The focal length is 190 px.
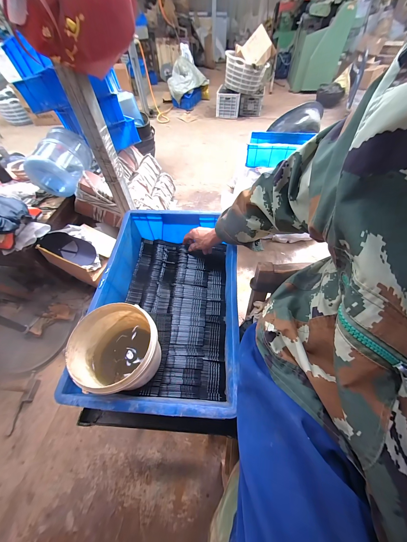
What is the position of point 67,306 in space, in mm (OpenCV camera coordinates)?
(-923, 241, 1306)

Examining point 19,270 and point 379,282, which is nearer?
point 379,282

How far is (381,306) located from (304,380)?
0.163m

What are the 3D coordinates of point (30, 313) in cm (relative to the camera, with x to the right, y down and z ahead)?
(-113.9, 27.9, 126.7)

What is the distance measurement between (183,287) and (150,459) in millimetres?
912

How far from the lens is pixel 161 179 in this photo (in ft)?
6.047

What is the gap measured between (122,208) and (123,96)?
1.412m

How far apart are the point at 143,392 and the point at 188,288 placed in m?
0.288

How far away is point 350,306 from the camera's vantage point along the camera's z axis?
0.155m

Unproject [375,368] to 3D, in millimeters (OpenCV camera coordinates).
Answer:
(140, 79, 157)

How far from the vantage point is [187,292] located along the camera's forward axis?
59.0 centimetres

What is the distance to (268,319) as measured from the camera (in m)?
0.300

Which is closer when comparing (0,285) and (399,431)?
(399,431)

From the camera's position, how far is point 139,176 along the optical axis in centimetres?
159.7

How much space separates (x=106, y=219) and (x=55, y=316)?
760 millimetres

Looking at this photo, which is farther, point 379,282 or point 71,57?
point 71,57

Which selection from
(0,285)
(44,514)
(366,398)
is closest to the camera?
(366,398)

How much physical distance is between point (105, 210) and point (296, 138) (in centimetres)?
155.5

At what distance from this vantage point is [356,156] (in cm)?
13.6

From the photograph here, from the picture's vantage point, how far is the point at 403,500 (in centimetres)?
15.1

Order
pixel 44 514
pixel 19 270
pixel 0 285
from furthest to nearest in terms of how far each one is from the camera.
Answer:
pixel 19 270, pixel 0 285, pixel 44 514

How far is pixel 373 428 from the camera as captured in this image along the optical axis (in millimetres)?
160

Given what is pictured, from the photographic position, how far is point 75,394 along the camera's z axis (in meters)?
0.360
